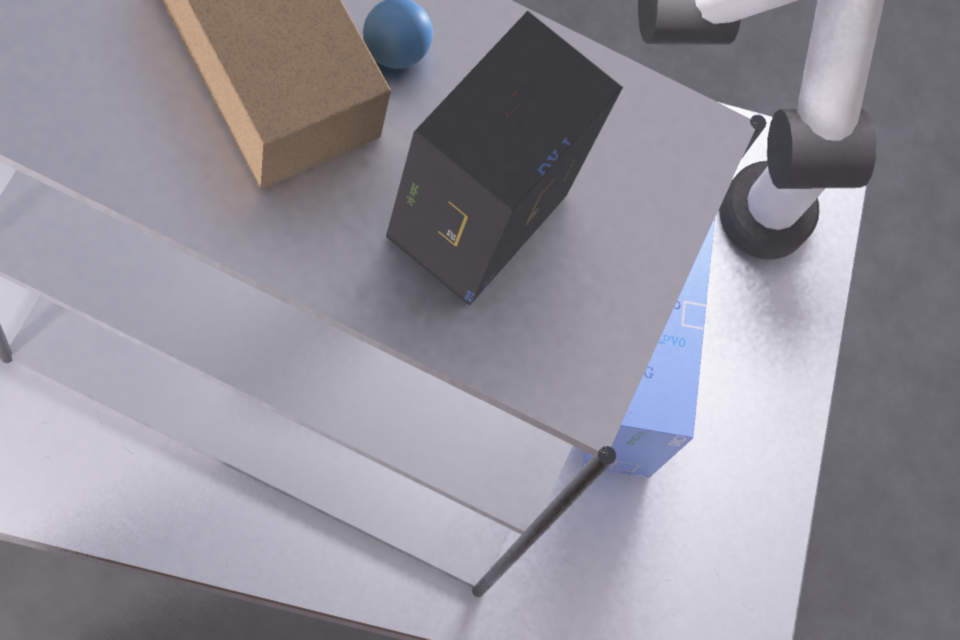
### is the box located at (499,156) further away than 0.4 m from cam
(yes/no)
Yes

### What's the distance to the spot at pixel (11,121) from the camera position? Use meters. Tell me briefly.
Close to 1.02 m.

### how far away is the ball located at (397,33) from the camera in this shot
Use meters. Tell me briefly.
Looks like 1.03 m.

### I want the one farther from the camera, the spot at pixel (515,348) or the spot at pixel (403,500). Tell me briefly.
The spot at pixel (403,500) sits farther back.

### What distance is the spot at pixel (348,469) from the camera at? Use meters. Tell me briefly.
It's roughly 1.52 m from the lens.

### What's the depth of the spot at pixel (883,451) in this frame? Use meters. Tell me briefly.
Roughly 2.33 m.

